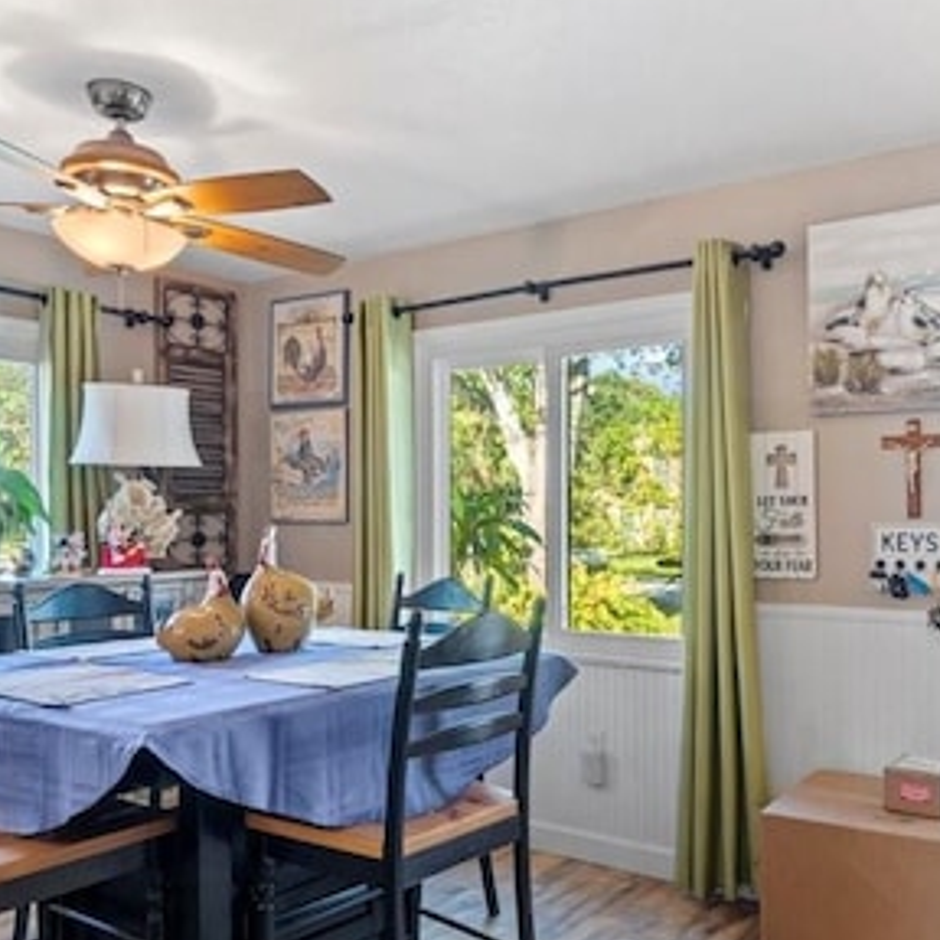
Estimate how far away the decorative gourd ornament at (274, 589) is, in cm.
271.3
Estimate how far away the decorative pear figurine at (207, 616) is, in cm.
254.5
